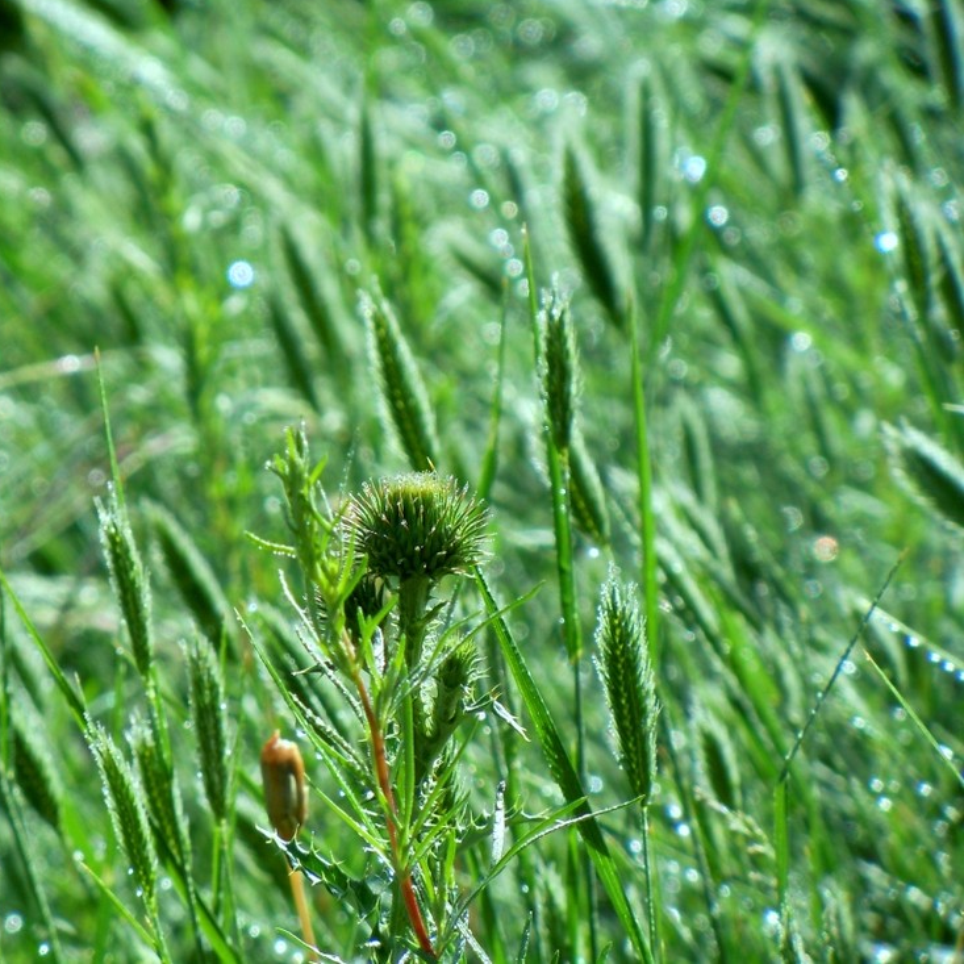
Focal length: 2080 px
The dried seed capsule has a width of 0.9 cm.
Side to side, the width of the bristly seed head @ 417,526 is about 2.4 cm.
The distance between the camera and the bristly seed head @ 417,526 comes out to 35.4 cm.
